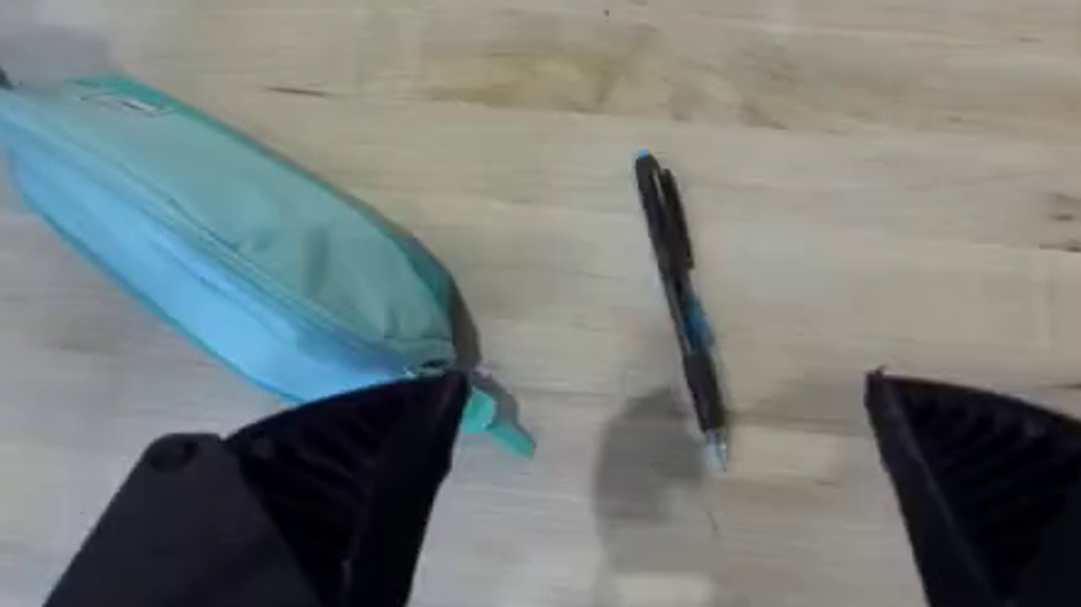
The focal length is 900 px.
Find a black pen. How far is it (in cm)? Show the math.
Position in the image: (656, 182)
Edges: (651, 157), (723, 465)
Span in the image = √((723 − 651)² + (465 − 157)²) = 316 px
Physical span ≈ 14.3 cm
Depth = focal length × physical span / span in the image = 900 × 14.3 / 316 = 40.7 cm
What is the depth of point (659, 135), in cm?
41.9
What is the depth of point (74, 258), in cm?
43.1
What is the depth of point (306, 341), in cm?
33.2
